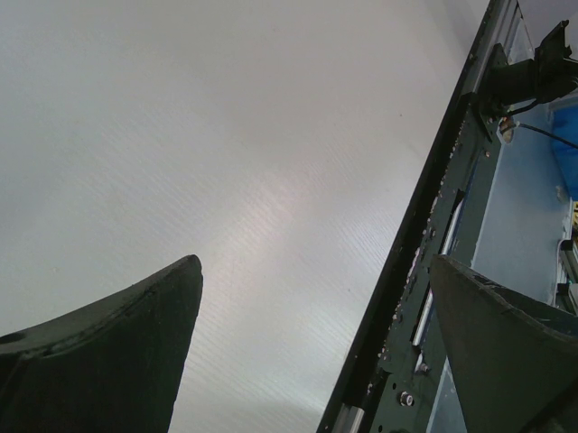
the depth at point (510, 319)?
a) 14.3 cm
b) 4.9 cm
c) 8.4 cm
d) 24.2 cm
c
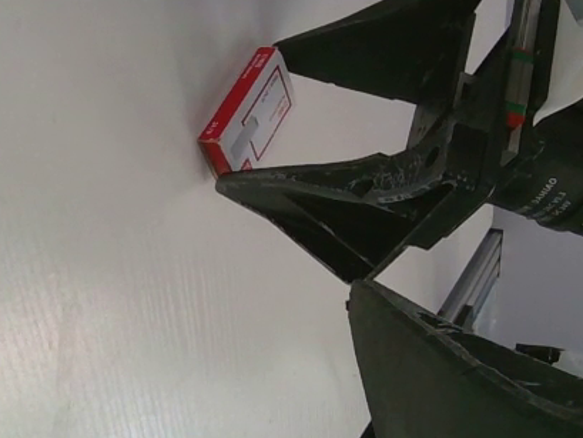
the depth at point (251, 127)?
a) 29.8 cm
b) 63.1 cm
a
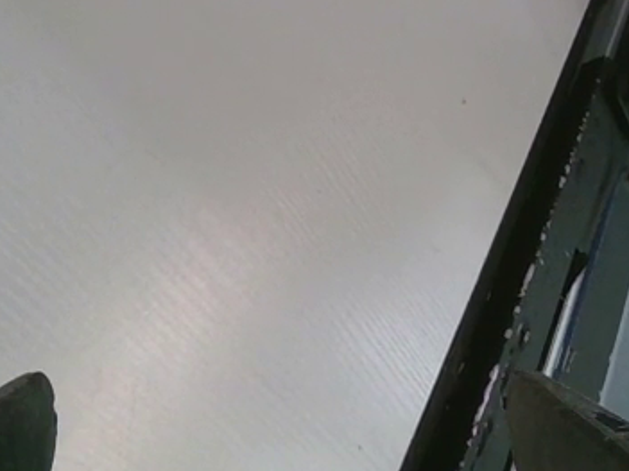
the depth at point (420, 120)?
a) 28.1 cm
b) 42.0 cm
b
